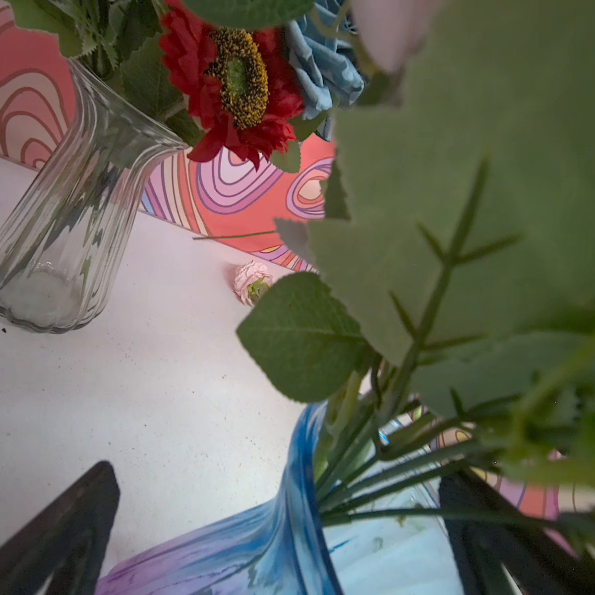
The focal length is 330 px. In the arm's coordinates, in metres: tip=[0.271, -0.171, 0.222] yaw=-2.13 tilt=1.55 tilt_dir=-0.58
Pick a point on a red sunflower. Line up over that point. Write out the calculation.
Red sunflower: pixel (230, 69)
Where the gripper would land: (277, 481)
Gap right in the image ≈ -0.085 m
Gap up in the image ≈ 0.151 m
Image right, in the arm's axes = (cos(yaw), sin(yaw)) = (cos(-2.13), sin(-2.13)) = (-0.531, -0.848)
Image up, in the arm's axes = (-sin(yaw), cos(yaw)) = (0.848, -0.531)
Move = gap right × image right + gap up × image up = -0.085 × (-0.531, -0.848) + 0.151 × (0.848, -0.531) = (0.173, -0.008) m
New position = tip + move = (0.271, -0.171) + (0.173, -0.008) = (0.444, -0.179) m
Distance to move = √(0.173² + (-0.008)²) = 0.173 m
Lined up before the move (within 0.02 m)? 0.173 ≥ 0.02, so no
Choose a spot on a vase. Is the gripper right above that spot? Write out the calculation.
Vase: pixel (55, 251)
Where the gripper would land: (277, 481)
Gap right in the image ≈ -0.131 m
Gap up in the image ≈ 0.192 m
Image right, in the arm's axes = (cos(yaw), sin(yaw)) = (cos(-2.13), sin(-2.13)) = (-0.531, -0.848)
Image up, in the arm's axes = (-sin(yaw), cos(yaw)) = (0.848, -0.531)
Move = gap right × image right + gap up × image up = -0.131 × (-0.531, -0.848) + 0.192 × (0.848, -0.531) = (0.232, 0.009) m
New position = tip + move = (0.271, -0.171) + (0.232, 0.009) = (0.503, -0.162) m
Distance to move = √(0.232² + 0.009²) = 0.232 m
Lined up (within 0.02 m)? 0.232 ≥ 0.02, so no
